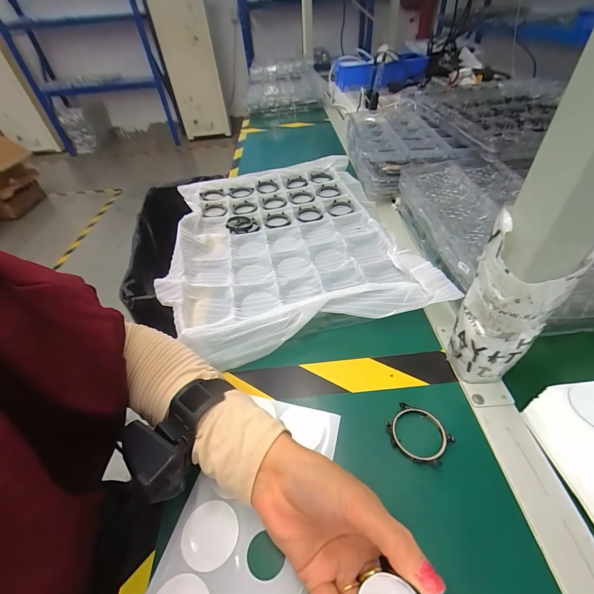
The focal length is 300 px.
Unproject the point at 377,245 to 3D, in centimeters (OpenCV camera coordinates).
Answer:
(12.2, -7.8, 45.7)

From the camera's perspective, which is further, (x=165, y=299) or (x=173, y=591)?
(x=165, y=299)

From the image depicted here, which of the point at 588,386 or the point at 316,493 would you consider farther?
the point at 588,386

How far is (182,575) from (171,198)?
97.6 centimetres

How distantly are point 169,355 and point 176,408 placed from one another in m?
0.055

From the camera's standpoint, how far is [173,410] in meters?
0.253

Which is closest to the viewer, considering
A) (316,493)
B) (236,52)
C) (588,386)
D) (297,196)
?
(316,493)

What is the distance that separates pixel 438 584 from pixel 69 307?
11.17 inches

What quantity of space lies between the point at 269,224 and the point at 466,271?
0.331 m

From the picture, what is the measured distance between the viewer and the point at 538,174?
189mm

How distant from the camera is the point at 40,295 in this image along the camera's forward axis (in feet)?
0.700

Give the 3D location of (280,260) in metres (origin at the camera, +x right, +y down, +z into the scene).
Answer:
(-0.024, -0.055, 0.453)

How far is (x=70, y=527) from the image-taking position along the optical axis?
20.2cm

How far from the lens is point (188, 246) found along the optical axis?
45.6 centimetres

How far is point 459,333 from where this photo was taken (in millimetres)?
290

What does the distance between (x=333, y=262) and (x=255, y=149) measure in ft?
3.330

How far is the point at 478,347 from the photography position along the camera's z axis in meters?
0.265

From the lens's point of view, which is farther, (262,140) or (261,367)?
(262,140)

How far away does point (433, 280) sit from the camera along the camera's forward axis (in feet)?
1.143

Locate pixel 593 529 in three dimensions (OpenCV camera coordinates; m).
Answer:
(0.215, 0.169, 0.219)

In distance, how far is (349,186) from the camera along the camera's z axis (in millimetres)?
589

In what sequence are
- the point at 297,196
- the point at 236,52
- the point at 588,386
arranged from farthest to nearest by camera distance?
the point at 236,52 → the point at 297,196 → the point at 588,386

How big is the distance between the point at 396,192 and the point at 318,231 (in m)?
0.172
